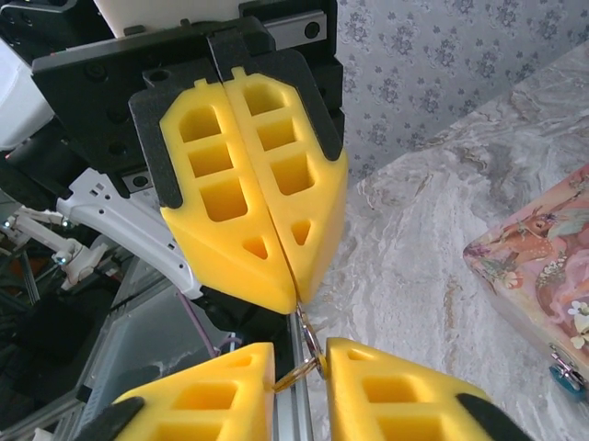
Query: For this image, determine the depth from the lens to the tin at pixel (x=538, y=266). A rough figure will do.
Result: 292 millimeters
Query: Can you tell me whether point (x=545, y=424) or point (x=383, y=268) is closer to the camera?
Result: point (x=545, y=424)
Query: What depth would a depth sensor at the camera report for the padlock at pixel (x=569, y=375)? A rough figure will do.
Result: 256 millimeters
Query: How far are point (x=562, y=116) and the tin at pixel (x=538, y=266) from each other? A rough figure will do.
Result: 339 millimeters
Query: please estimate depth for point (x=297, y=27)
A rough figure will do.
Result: 129 millimeters
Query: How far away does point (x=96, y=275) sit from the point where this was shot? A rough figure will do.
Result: 1277 millimeters
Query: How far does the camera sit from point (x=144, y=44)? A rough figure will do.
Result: 106 millimeters
